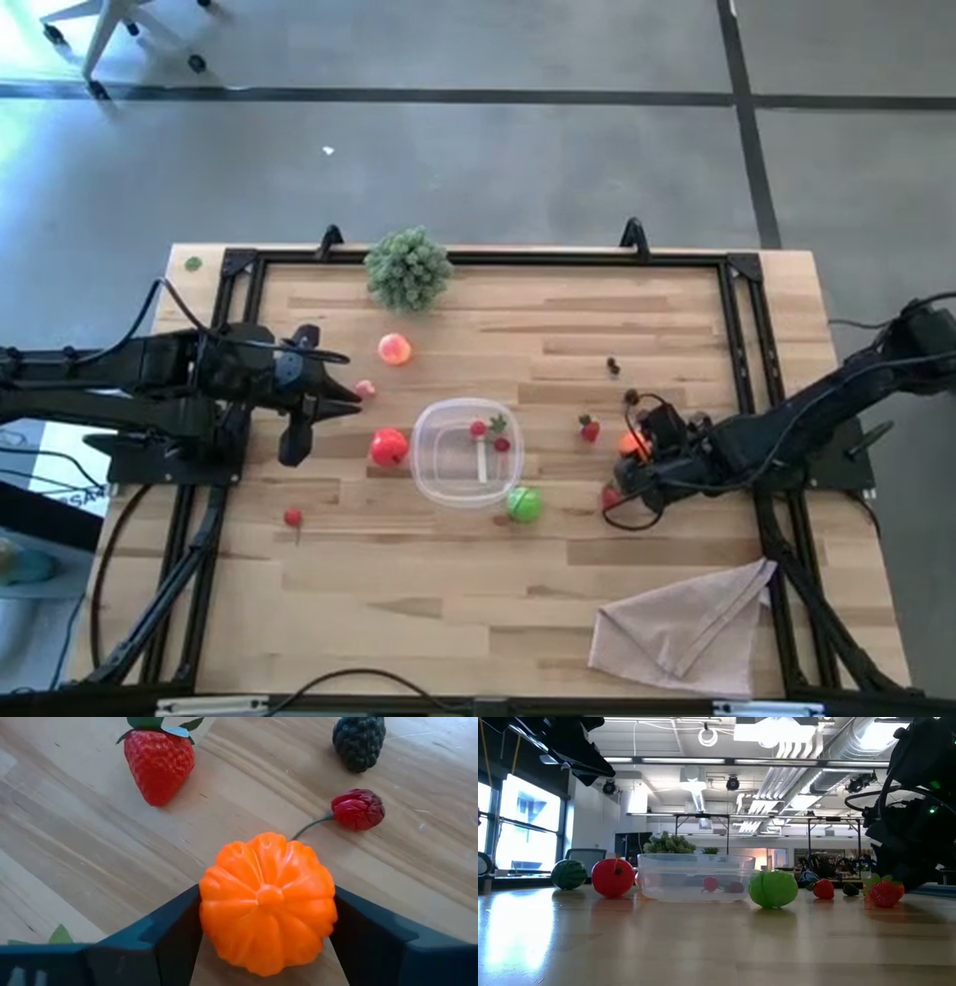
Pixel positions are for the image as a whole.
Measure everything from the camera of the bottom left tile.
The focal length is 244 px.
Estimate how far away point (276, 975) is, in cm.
10.6
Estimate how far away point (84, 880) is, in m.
0.13
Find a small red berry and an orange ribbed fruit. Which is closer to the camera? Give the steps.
Small red berry: at (358, 808), depth: about 10.3 cm
Orange ribbed fruit: at (266, 913), depth: about 8.0 cm
Depths: 8.0 < 10.3
Answer: orange ribbed fruit
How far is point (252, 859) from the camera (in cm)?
8.9
